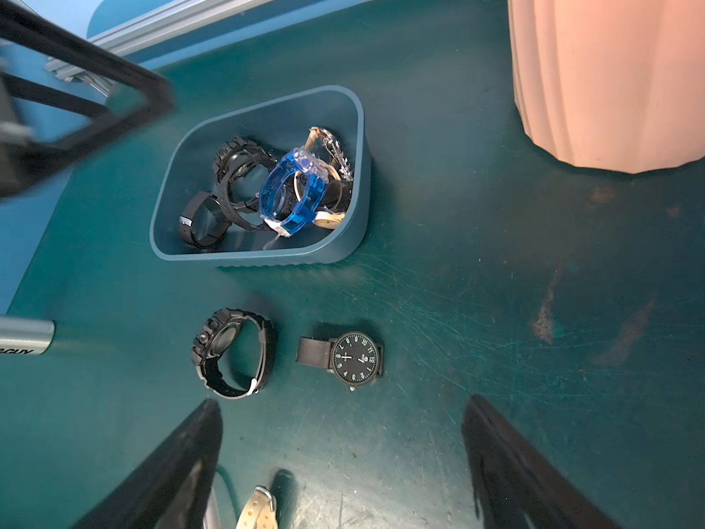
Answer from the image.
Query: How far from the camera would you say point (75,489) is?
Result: Approximately 32.1 cm.
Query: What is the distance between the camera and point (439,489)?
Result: Maybe 22.0 cm.
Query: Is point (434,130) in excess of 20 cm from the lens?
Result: Yep.
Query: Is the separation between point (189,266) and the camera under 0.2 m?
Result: Nope.
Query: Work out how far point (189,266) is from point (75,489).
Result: Around 25.9 cm, point to point.
